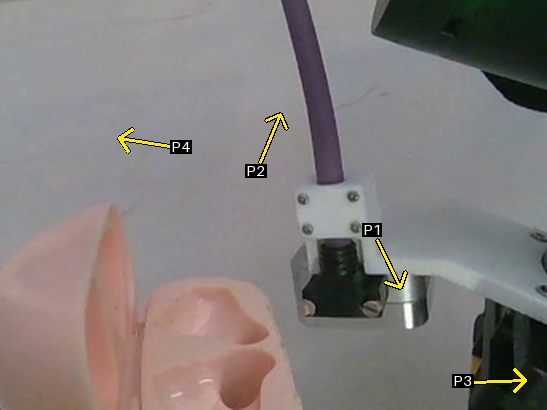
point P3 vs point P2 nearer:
Point P3.
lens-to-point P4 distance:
15.2 inches.
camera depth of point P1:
7.3 inches.
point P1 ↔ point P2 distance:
10.6 inches.
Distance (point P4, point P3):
11.5 inches.
